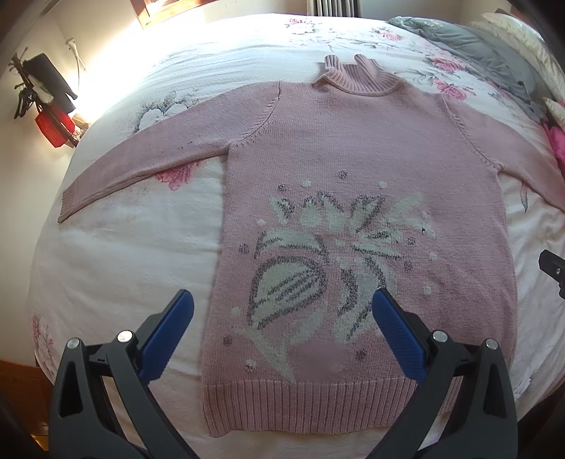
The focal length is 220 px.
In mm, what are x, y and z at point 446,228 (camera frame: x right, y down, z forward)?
(213, -6, 228)

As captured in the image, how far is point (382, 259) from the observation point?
0.230 meters

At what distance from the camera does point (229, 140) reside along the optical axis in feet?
0.973

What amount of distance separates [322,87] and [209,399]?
50.1 centimetres

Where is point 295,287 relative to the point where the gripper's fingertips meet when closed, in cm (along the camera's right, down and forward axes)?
(1.3, 2.4, 9.9)

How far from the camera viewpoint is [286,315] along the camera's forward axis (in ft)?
0.720

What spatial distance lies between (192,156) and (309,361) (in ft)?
1.025

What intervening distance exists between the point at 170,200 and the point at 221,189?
0.261 feet

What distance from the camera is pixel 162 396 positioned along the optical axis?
0.175 metres

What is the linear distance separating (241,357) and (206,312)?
61mm

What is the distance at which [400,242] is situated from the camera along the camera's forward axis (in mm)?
234

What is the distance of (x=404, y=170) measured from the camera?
0.873ft

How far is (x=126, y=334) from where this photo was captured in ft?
0.208

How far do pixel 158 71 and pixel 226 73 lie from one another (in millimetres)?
304

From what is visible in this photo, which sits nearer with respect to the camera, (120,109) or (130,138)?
(130,138)

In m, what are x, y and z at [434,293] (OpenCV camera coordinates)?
(0.175, 0.071, 0.203)

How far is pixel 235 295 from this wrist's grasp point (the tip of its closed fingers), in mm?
112

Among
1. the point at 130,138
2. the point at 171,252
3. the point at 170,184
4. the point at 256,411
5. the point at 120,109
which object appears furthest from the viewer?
the point at 120,109

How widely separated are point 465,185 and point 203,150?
15.79 inches

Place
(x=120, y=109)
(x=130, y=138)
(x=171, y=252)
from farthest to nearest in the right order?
(x=120, y=109)
(x=130, y=138)
(x=171, y=252)

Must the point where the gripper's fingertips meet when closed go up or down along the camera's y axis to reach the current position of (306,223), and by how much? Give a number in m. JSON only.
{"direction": "up", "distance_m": 0.046}

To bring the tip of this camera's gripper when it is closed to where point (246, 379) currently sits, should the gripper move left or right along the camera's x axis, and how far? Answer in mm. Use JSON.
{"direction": "left", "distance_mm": 39}

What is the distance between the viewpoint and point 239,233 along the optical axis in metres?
0.249

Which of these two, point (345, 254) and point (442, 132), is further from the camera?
point (442, 132)

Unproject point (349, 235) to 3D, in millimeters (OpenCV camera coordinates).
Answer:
(77, 3, 247)

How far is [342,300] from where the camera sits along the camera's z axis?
0.720ft
